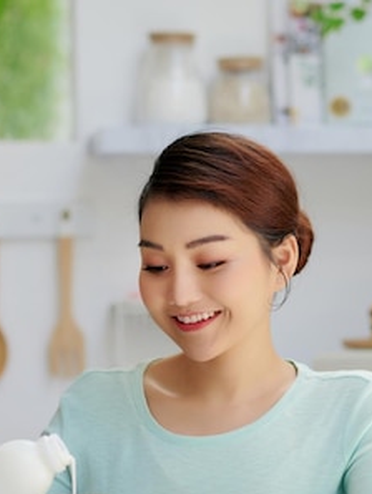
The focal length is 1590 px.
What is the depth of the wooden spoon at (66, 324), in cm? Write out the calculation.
Edge pixels: (67, 206), (66, 378)
Actual size across the line of sight ≈ 35.5 cm
Size in the image = √((67 − 66)² + (378 − 206)²) = 172 px
Distance = focal length × actual size ÷ size in the image = 1590 × 35.5 ÷ 172 = 328.2 cm
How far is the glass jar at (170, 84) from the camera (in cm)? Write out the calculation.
Edge pixels: (169, 31), (169, 124)
Actual size across the line of sight ≈ 18.9 cm
Size in the image = 124 − 31 = 93 px
Distance = focal length × actual size ÷ size in the image = 1590 × 18.9 ÷ 93 = 323.1 cm
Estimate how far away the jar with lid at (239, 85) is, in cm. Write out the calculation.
Edge pixels: (239, 55), (239, 124)
Actual size across the line of sight ≈ 14.0 cm
Size in the image = 124 − 55 = 69 px
Distance = focal length × actual size ÷ size in the image = 1590 × 14.0 ÷ 69 = 322.6 cm
